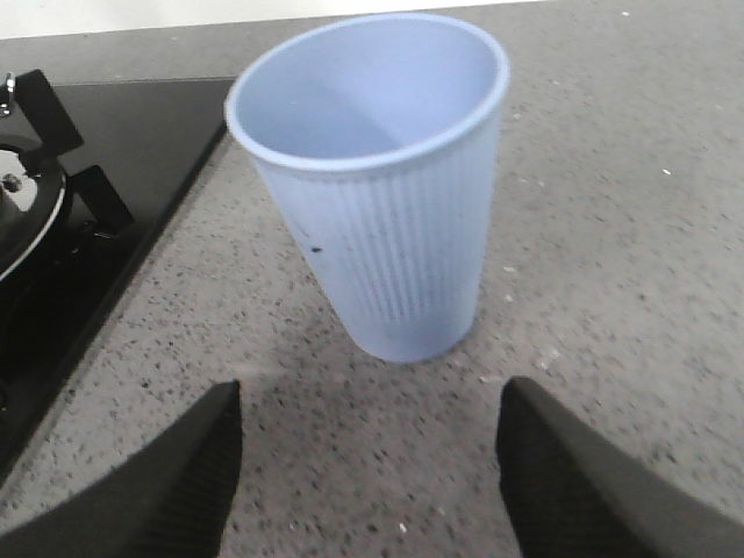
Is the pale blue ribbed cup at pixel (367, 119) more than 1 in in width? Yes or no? yes
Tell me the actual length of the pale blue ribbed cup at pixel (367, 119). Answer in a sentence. Based on the photo, the length of the pale blue ribbed cup at pixel (367, 119) is estimated at 4.1 in.
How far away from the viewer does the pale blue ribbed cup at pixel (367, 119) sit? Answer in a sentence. The camera is separated from the pale blue ribbed cup at pixel (367, 119) by 8.4 in.
